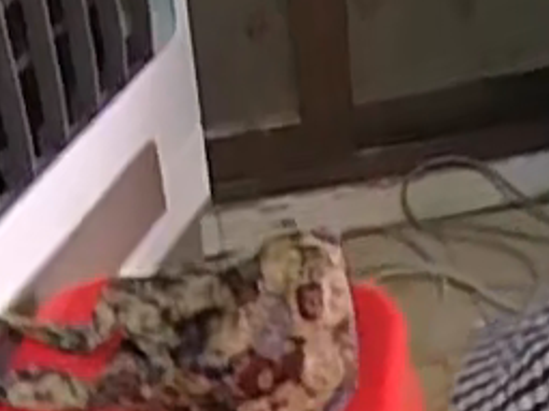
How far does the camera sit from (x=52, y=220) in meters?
0.94

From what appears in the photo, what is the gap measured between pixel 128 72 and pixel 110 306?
0.28m

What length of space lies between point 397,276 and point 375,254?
3.6 centimetres

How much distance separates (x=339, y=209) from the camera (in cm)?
151.8

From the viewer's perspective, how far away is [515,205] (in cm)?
156.4

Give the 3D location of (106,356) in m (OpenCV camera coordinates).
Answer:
(-0.114, 0.102, 0.833)

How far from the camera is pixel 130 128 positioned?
3.309 feet

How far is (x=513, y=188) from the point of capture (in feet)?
5.12

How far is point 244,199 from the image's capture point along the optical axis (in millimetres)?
1433

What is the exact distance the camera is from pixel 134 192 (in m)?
1.06

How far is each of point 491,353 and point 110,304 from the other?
472mm

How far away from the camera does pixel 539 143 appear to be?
156.5 cm

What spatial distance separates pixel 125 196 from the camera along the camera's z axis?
104.3cm

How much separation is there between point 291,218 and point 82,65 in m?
0.58

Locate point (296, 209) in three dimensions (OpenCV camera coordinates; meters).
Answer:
(0.025, 0.005, 1.492)

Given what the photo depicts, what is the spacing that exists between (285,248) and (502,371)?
0.42 metres

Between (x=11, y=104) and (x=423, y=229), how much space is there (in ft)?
2.48

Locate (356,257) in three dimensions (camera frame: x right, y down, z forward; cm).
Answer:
(9.5, 6.1, 145.1)
